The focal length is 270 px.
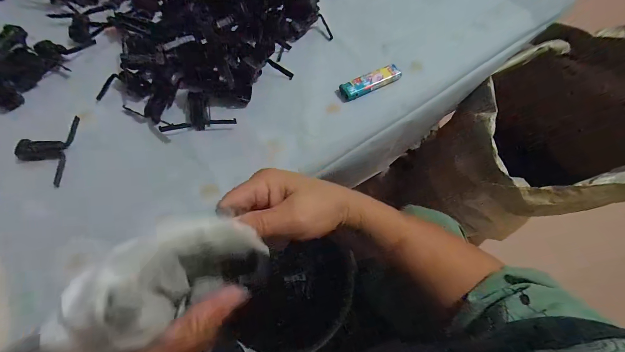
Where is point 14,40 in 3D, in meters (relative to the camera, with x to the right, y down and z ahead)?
(-0.381, -0.174, 0.351)

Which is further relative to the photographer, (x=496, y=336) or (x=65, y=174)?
(x=65, y=174)

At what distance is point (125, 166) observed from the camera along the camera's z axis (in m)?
0.30

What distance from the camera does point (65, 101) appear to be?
328mm

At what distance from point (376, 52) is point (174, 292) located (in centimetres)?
36.0

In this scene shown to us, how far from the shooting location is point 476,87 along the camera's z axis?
40.6 cm

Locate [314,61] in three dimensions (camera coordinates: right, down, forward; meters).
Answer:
(0.002, -0.150, 0.362)

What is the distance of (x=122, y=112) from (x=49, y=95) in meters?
0.10

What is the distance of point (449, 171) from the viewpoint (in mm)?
451

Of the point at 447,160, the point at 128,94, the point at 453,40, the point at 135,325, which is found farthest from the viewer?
the point at 447,160

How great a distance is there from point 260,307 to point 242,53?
404 mm

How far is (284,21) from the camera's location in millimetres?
362

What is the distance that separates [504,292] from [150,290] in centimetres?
27.6

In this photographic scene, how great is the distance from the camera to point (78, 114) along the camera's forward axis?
1.050ft

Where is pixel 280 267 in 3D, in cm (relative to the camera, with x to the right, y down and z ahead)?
(-5.9, 17.0, 50.7)

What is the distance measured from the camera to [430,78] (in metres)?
0.36

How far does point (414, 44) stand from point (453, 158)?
186 mm

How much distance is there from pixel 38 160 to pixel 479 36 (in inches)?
22.34

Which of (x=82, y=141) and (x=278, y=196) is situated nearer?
(x=278, y=196)

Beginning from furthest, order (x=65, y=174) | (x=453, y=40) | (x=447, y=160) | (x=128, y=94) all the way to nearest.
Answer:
(x=447, y=160) → (x=453, y=40) → (x=128, y=94) → (x=65, y=174)

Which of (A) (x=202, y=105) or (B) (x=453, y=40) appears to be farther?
(B) (x=453, y=40)

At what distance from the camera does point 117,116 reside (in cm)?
32.1

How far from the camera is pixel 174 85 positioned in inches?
13.26
